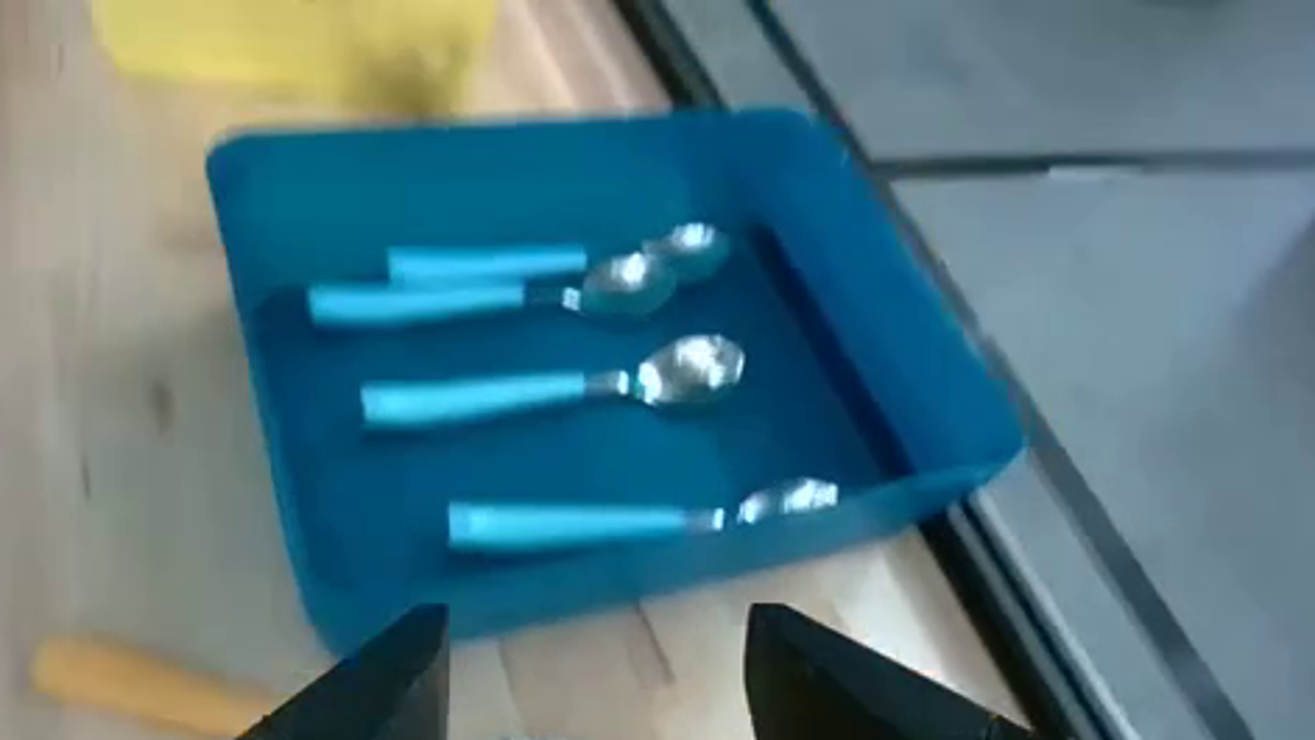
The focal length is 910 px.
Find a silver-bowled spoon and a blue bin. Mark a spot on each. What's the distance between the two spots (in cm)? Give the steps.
Silver-bowled spoon: pixel (503, 529), depth ~ 31.8 cm
Blue bin: pixel (869, 406), depth ~ 38.1 cm
Gap across the image ~ 15.9 cm
Depth gap = 38.1 - 31.8 = 6.3 cm
Total distance = sqrt(gap across the image**2 + depth gap**2) = sqrt(15.9**2 + 6.3**2) = 17.1 cm
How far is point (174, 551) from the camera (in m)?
0.303
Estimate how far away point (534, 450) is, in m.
0.350
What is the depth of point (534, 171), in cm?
36.8
